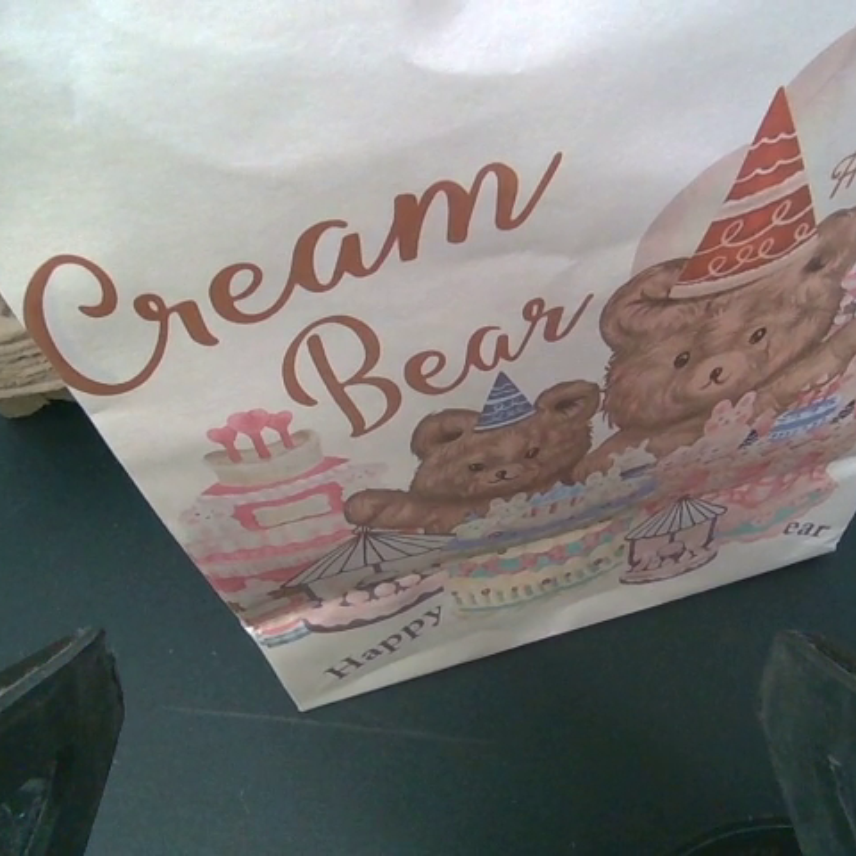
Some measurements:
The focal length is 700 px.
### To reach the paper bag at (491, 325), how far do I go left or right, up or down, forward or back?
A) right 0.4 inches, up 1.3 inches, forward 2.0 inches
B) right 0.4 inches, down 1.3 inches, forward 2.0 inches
A

